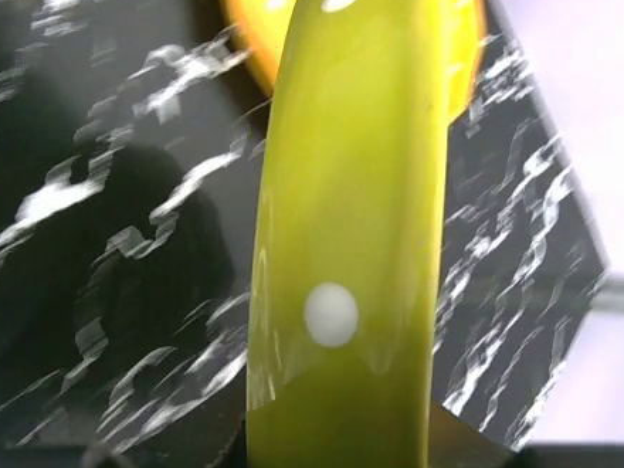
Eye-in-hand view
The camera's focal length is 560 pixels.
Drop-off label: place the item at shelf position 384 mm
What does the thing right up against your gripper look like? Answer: Glossy yellow-green with white spots
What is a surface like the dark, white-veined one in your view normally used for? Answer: Setting things down on
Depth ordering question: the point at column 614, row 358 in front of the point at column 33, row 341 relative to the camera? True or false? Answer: false
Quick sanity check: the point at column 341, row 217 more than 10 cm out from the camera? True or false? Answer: false
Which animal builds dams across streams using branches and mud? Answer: Beavers build dams across streams using branches and mud.
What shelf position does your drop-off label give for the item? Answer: 384 mm
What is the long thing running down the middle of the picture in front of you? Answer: A shiny green object with white dots
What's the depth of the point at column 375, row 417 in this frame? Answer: The depth is 6 cm.
